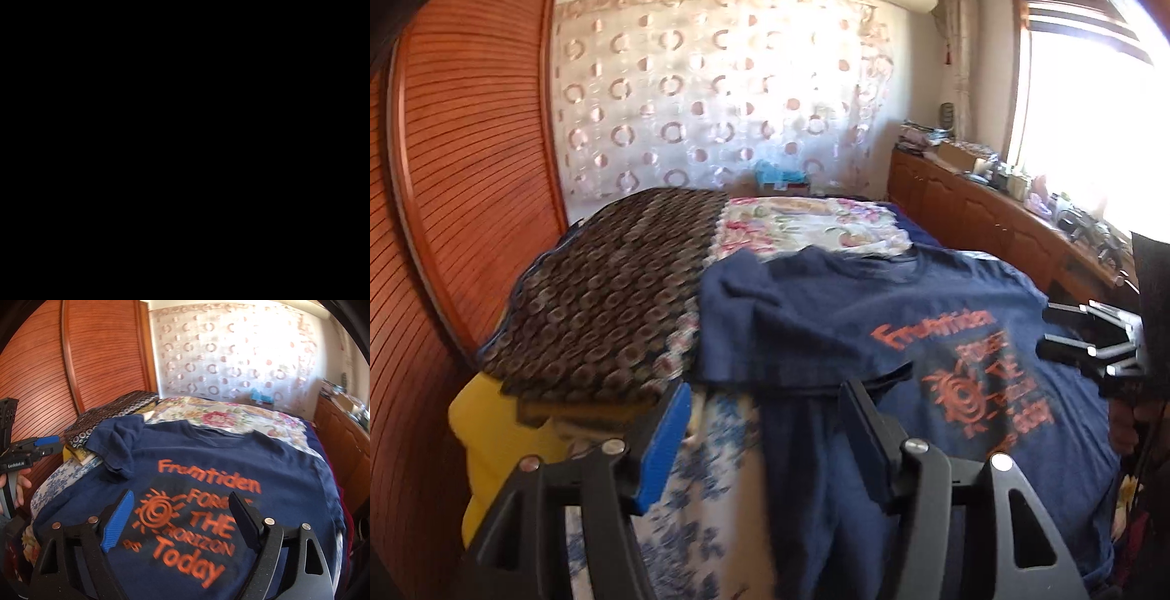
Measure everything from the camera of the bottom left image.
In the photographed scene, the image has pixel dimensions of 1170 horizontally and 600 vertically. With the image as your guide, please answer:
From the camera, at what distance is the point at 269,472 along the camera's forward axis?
233 millimetres

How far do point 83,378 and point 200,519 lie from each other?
0.927m

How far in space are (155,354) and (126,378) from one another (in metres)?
1.284

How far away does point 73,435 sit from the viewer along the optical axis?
27.8cm

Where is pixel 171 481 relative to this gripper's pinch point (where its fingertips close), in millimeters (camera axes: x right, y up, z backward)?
(-19, -14, -119)

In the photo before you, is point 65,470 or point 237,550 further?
point 65,470

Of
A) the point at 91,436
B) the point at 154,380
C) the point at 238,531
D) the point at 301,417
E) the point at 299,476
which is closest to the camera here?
the point at 238,531

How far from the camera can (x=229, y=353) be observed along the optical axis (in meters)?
1.437

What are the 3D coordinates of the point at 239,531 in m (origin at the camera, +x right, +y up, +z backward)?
(0.080, -0.109, -0.164)

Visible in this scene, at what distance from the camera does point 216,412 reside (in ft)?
3.679

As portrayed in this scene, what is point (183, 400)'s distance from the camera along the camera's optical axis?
132.6cm

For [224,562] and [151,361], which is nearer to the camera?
[224,562]

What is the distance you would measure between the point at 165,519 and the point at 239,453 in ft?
0.656

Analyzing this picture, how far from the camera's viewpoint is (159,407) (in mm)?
1212

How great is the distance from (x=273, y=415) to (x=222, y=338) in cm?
121.9

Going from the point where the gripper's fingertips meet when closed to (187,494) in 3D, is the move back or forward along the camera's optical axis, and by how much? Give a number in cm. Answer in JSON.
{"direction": "forward", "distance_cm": 9.5}

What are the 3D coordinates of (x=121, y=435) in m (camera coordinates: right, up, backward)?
(-0.148, 0.042, -0.328)

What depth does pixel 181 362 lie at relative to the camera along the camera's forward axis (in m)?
1.769

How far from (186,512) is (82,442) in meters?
0.282

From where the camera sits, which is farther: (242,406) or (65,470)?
(242,406)

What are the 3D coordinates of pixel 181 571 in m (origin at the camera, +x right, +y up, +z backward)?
(0.000, -0.144, -0.129)

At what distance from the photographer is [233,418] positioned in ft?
3.360

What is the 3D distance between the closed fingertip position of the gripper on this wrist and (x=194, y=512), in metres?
0.087

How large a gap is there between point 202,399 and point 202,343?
938 millimetres

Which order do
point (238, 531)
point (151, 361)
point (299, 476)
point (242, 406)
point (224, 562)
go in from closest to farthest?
point (224, 562) → point (238, 531) → point (299, 476) → point (242, 406) → point (151, 361)

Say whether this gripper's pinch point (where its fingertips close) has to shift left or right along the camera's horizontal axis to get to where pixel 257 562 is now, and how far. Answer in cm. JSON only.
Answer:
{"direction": "right", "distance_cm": 3.1}

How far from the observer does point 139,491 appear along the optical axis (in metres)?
0.234
